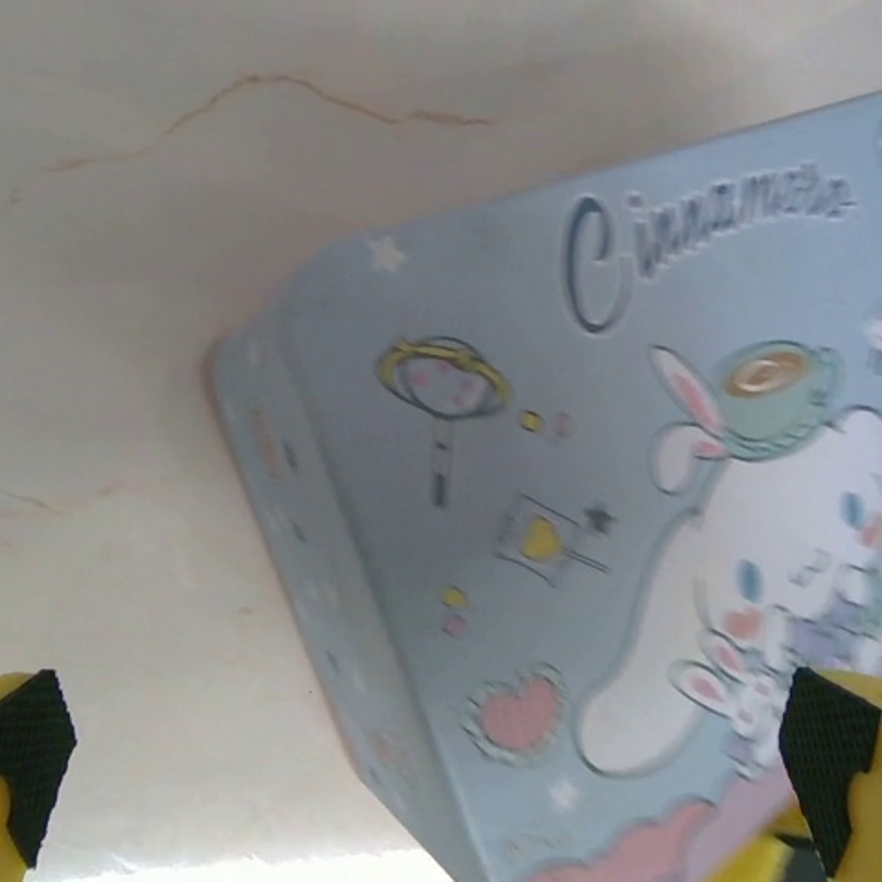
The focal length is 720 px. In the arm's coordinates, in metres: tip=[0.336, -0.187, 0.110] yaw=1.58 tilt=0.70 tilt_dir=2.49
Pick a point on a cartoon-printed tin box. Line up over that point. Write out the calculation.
Cartoon-printed tin box: pixel (618, 445)
Where the gripper would land: (352, 664)
Gap right in the picture ≈ 0.044 m
Gap up in the picture ≈ 0.036 m
Picture right, in the arm's axes = (cos(yaw), sin(yaw)) = (cos(1.58), sin(1.58)) = (-0.009, 1.000)
Picture up, in the arm's axes = (-sin(yaw), cos(yaw)) = (-1.000, -0.009)
Move = gap right * picture right + gap up * picture up = 0.044 * (-0.009, 1.000) + 0.036 * (-1.000, -0.009) = (-0.036, 0.044) m
New position = tip + move = (0.336, -0.187) + (-0.036, 0.044) = (0.300, -0.143) m
Distance to move = sqrt((-0.036)^2 + 0.044^2) = 0.057 m
Lined up already (within 0.02 m)? 0.057 >= 0.02, so no
